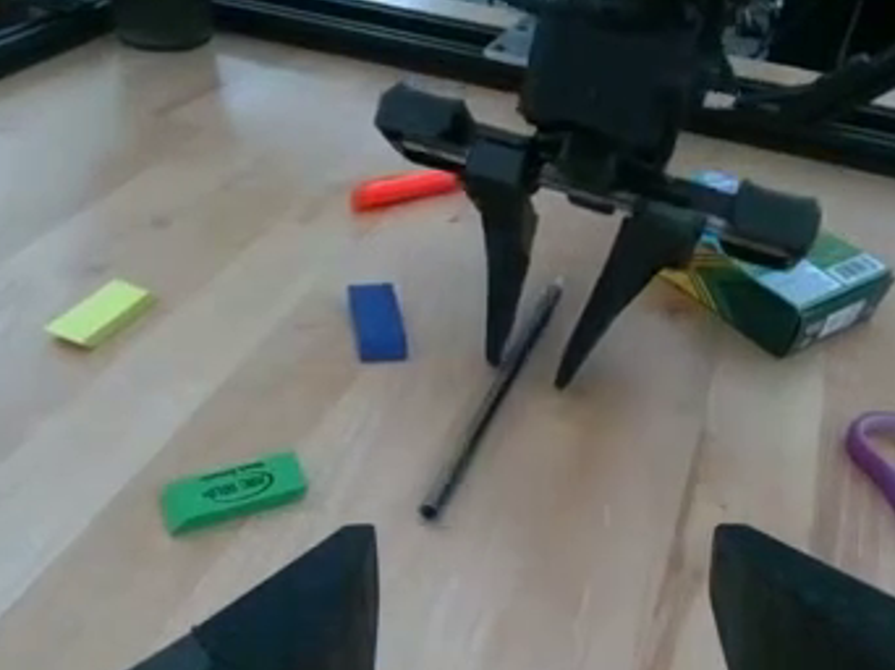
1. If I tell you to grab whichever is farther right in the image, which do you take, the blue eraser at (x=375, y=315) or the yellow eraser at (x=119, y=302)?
The blue eraser
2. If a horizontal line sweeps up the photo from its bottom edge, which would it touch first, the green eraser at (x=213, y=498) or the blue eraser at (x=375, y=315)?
The green eraser
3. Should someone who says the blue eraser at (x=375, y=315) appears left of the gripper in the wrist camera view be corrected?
No
